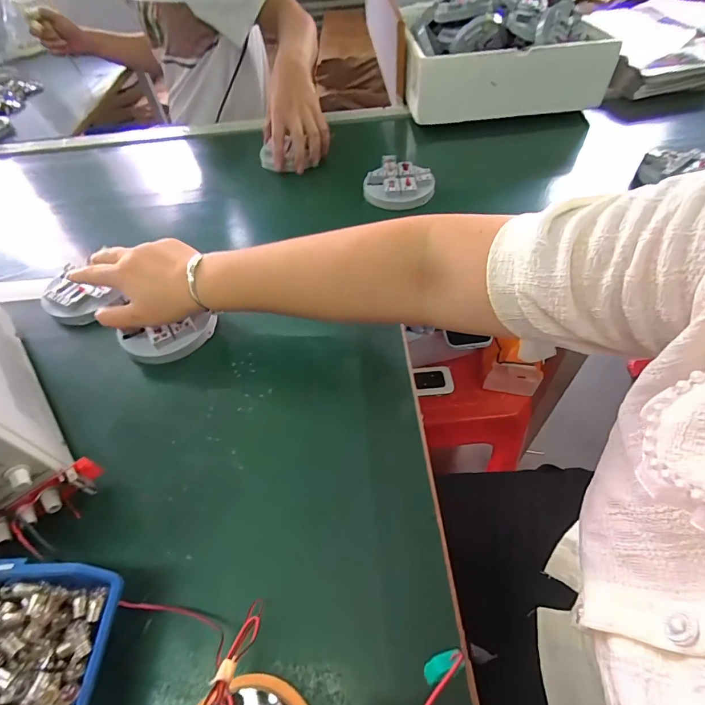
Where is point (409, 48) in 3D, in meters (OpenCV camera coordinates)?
(0.101, -0.540, 0.717)

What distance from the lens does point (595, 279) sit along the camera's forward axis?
235mm

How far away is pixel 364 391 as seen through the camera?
0.386 m

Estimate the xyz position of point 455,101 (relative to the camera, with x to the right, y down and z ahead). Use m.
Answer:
(0.192, -0.467, 0.751)

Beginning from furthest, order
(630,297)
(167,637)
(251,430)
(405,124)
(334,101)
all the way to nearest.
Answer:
(334,101) > (405,124) > (251,430) > (167,637) > (630,297)

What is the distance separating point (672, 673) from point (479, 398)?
1.664 ft

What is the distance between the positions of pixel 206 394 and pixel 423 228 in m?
0.258

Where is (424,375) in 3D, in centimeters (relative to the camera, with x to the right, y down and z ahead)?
(13.0, 4.2, 71.4)

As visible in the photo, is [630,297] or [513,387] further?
[513,387]

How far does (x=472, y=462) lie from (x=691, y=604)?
0.866m

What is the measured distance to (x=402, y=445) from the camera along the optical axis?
356mm

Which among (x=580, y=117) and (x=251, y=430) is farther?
(x=580, y=117)

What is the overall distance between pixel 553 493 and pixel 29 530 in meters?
0.490

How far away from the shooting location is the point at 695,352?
20.3 cm

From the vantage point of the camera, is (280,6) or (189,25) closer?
(280,6)

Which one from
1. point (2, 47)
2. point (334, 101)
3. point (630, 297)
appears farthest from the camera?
point (334, 101)

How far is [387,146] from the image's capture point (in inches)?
33.18

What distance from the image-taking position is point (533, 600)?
0.368 m

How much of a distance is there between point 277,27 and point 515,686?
1056 mm

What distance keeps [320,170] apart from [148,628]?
63.9cm

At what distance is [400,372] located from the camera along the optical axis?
398mm

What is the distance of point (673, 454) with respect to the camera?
0.632 feet

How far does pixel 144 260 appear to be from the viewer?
0.395 meters
